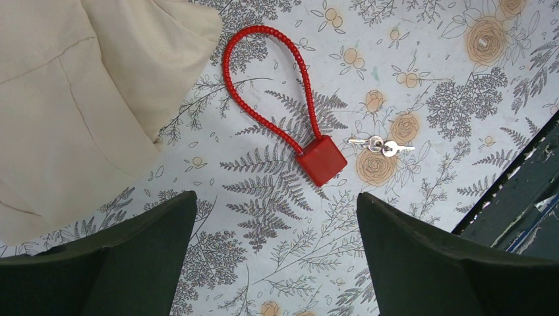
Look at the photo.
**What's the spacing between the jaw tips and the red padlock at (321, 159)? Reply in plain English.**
The fingertips are 3.6in from the red padlock at (321, 159).

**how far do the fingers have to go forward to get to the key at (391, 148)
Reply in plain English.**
The key at (391, 148) is 3.6in ahead.

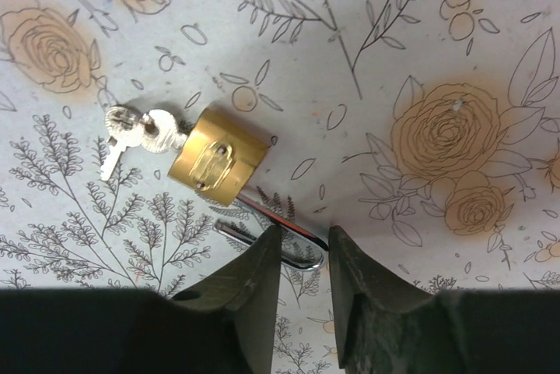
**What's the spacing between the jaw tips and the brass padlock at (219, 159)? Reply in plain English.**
The fingertips are 2.0in from the brass padlock at (219, 159).

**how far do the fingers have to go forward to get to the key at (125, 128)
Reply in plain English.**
The key at (125, 128) is 0.6in ahead.

